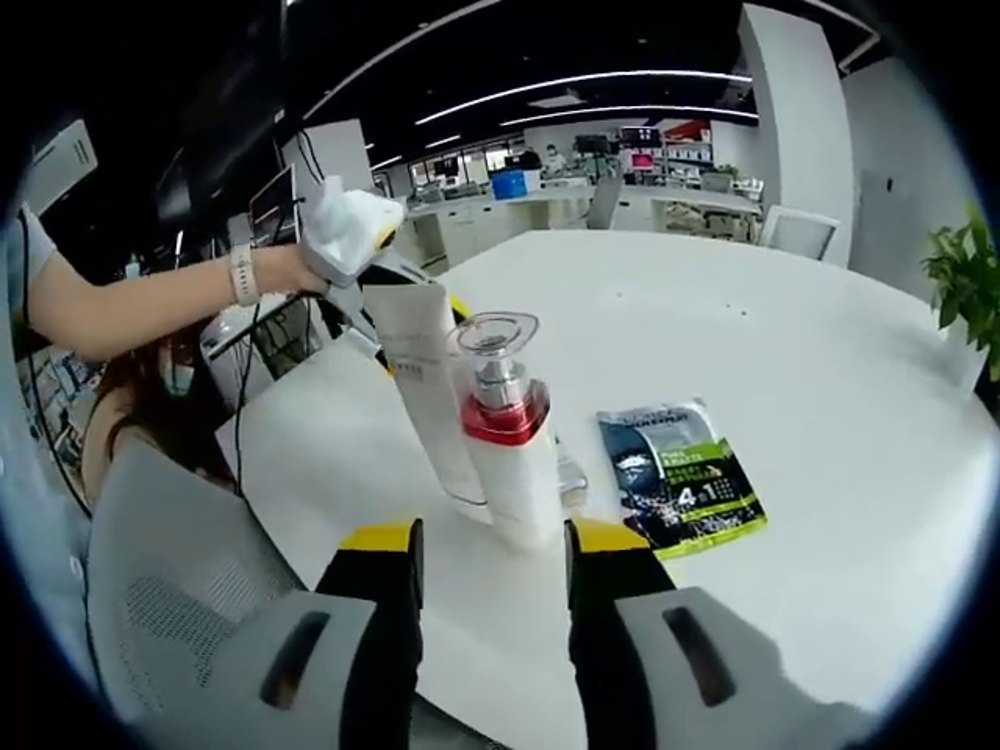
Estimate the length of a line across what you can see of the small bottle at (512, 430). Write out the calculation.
Physical size ≈ 4.0 cm
Opposite edges: (465, 437), (548, 425)
Apparent size = √((548 - 465)² + (437 - 425)²) = 84 px
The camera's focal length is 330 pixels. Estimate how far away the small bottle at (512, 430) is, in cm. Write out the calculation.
Distance = focal length × physical size / apparent size = 330 × 4.0 / 84 = 15.7 cm
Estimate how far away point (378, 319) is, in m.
0.163
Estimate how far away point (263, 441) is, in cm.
37.0
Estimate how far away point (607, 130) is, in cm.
417.4
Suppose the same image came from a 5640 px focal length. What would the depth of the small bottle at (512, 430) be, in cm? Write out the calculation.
Distance = focal length × physical size / apparent size = 5640 × 4.0 / 84 = 268.6 cm
